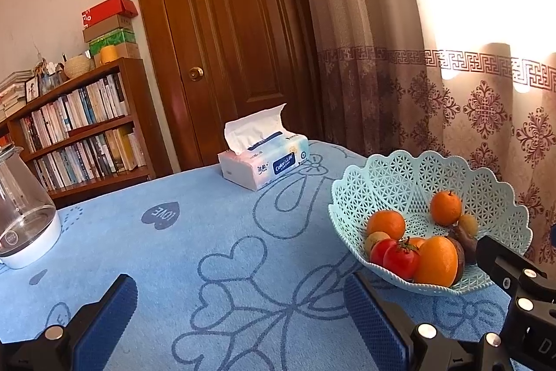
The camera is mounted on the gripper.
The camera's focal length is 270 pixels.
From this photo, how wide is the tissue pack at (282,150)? 0.129 meters
